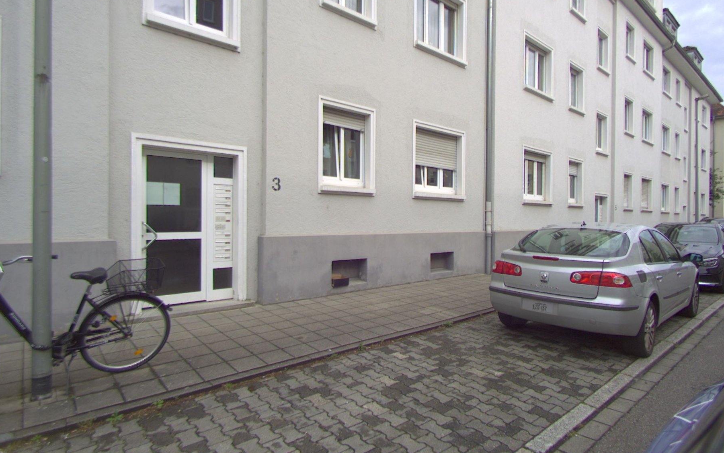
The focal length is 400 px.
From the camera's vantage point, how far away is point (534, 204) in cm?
1133

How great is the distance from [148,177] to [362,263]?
3.87 m

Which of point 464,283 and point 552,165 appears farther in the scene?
point 552,165

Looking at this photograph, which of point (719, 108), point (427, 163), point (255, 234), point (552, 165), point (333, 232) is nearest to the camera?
point (255, 234)

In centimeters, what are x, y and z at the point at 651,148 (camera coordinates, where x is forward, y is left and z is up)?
(1867, -1369, 353)

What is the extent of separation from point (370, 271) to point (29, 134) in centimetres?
522

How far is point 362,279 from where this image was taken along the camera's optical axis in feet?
24.9

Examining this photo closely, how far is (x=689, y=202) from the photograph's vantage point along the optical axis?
82.6 feet

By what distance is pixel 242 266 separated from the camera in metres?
6.11

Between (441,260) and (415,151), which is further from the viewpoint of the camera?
(441,260)

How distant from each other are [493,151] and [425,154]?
2319 mm

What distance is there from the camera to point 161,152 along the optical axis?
18.2ft

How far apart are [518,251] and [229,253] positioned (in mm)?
4179

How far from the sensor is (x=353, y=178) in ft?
25.1

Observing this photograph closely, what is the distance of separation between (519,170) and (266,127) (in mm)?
7387

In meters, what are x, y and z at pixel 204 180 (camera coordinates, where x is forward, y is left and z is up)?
(5.91, 2.33, 0.65)

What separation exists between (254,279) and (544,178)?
9858mm

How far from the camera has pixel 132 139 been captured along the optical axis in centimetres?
512

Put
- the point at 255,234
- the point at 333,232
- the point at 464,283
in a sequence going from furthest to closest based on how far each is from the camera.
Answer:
the point at 464,283 → the point at 333,232 → the point at 255,234

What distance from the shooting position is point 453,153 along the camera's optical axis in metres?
9.50

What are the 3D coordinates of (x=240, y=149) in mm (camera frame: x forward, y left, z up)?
(6064, 1846, 1121)

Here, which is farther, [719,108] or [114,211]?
[719,108]

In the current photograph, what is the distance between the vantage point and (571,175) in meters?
13.5
